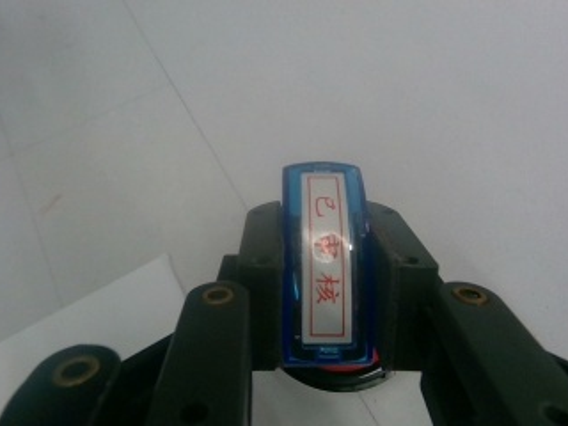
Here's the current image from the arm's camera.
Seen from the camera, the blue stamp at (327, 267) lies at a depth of 3.3 in.
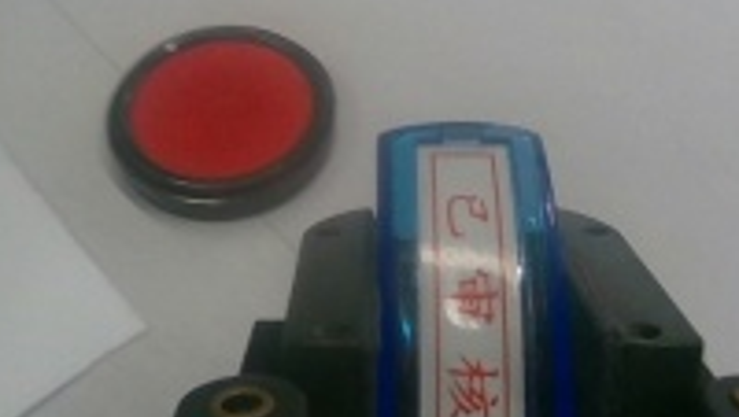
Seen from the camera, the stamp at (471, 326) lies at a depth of 3.1 in.
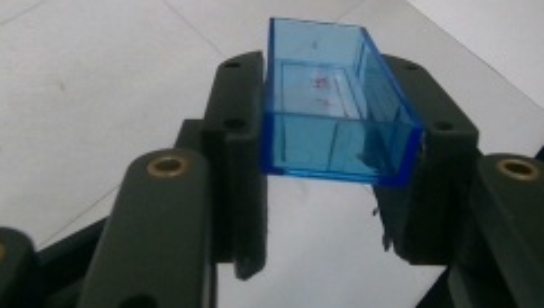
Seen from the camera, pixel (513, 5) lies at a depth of 9.9 in.
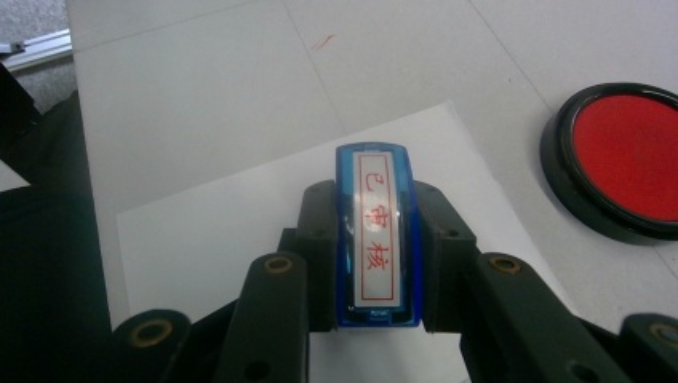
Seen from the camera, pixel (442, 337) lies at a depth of 4.8 in.
